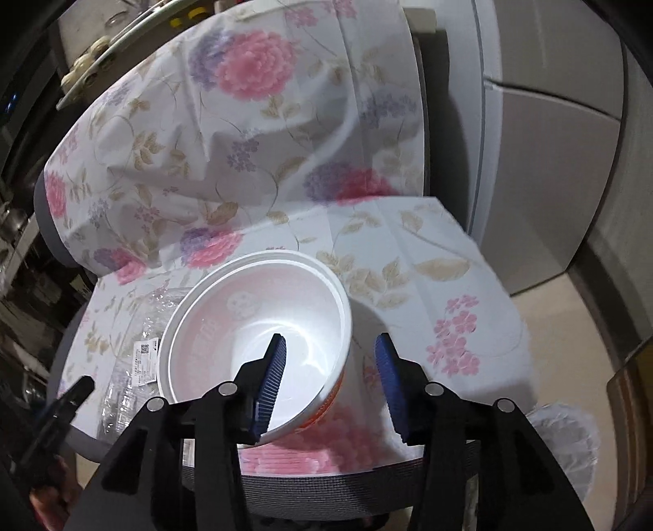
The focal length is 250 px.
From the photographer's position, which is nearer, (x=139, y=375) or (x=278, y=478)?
(x=278, y=478)

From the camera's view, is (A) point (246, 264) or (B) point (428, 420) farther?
(A) point (246, 264)

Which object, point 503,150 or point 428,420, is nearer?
point 428,420

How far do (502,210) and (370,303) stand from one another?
35.6 centimetres

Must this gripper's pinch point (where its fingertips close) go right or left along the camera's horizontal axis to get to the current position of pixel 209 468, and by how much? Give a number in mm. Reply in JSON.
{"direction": "left", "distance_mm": 30}

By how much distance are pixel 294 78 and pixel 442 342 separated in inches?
13.11

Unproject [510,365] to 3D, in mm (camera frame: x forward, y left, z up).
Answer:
(150, -142, -68)

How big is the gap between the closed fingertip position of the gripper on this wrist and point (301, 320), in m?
0.075

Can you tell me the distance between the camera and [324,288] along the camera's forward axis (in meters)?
0.171

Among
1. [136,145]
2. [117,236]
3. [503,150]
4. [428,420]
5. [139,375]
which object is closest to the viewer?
[428,420]

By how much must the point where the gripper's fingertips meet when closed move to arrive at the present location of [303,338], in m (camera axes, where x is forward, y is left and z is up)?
(0.073, 0.022, -0.013)

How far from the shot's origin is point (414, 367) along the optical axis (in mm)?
87

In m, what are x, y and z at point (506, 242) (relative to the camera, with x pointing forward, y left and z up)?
(0.447, -0.389, 0.078)

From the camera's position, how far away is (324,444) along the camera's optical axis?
0.514ft

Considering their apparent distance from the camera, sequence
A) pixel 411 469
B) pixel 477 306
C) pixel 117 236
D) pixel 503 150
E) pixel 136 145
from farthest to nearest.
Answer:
1. pixel 117 236
2. pixel 503 150
3. pixel 136 145
4. pixel 477 306
5. pixel 411 469

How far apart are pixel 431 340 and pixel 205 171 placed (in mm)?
353

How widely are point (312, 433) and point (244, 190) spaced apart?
33.2 centimetres

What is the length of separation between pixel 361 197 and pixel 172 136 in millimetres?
295

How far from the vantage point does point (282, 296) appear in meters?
0.200

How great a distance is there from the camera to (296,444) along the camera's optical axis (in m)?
0.160

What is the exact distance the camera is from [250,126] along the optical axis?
0.275 metres

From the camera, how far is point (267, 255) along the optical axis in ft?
0.631

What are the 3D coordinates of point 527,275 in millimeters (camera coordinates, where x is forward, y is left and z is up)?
(568, -584, 8)

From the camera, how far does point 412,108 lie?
0.257m

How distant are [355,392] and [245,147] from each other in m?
0.318

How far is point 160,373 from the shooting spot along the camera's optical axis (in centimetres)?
13.7

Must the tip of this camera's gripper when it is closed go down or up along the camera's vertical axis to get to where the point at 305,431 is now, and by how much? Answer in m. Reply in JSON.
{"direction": "down", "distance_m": 0.081}
